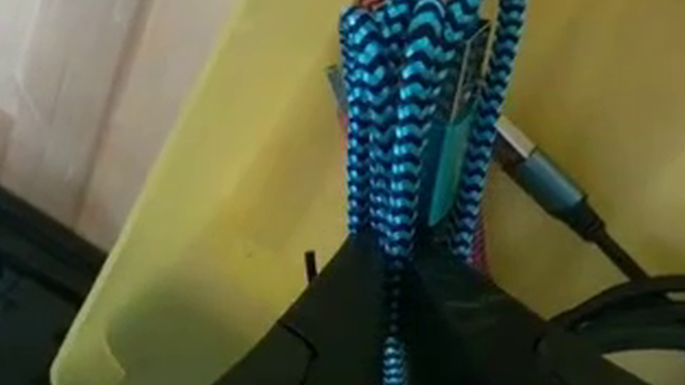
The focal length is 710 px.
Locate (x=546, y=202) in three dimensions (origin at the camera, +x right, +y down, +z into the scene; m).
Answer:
(0.053, 0.002, 0.185)

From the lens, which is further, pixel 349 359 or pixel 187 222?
pixel 187 222

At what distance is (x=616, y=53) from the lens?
17.0cm

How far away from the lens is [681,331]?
7.12 inches

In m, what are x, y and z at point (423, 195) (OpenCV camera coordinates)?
(0.012, 0.000, 0.103)

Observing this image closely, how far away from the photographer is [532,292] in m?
0.210

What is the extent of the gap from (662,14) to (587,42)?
17mm

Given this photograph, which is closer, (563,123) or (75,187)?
(563,123)

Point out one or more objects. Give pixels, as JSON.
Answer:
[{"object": "strands", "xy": [392, 366]}, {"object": "teal-and-black braided cable", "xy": [414, 101]}]

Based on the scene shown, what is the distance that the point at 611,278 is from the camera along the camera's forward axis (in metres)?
0.200

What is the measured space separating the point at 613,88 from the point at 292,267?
113 millimetres

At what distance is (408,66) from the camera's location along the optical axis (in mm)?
95

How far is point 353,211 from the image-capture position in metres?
0.106

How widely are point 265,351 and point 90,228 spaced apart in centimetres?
20.5

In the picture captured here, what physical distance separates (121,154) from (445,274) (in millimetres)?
169

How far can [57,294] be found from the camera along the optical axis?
0.247m

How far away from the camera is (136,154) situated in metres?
0.232

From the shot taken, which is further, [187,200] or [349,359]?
[187,200]
